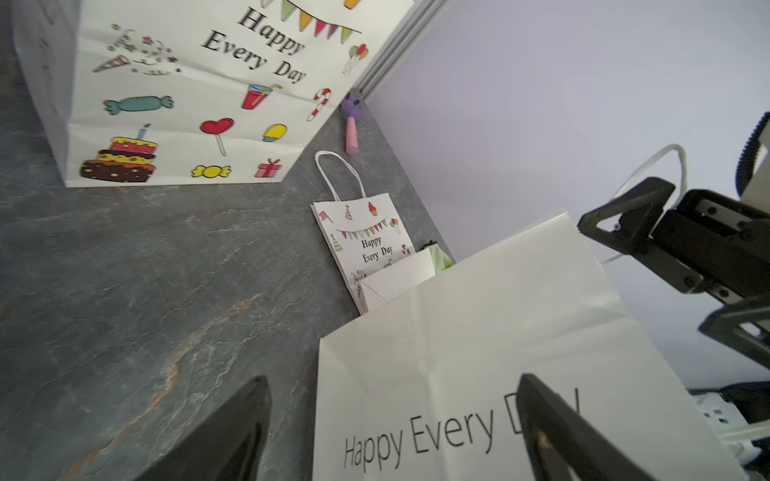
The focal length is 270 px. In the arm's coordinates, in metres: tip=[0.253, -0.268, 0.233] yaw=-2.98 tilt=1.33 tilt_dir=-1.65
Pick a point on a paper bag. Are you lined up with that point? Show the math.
Paper bag: pixel (362, 226)
Going straight down, the gripper lands at: (196, 458)
Gap right in the image ≈ 0.127 m
Gap up in the image ≈ 0.322 m
Image right, in the arm's axes = (cos(yaw), sin(yaw)) = (cos(-2.98), sin(-2.98)) = (-0.987, -0.161)
Image up, in the arm's axes = (-sin(yaw), cos(yaw)) = (0.161, -0.987)
Move = gap right * image right + gap up * image up = 0.127 * (-0.987, -0.161) + 0.322 * (0.161, -0.987) = (-0.074, -0.338) m
Goal = tip + move = (0.253, -0.268) + (-0.074, -0.338) = (0.179, -0.606) m
Length of the move = sqrt((-0.074)^2 + (-0.338)^2) = 0.346 m
Lined up (within 0.02 m)? 0.346 >= 0.02, so no
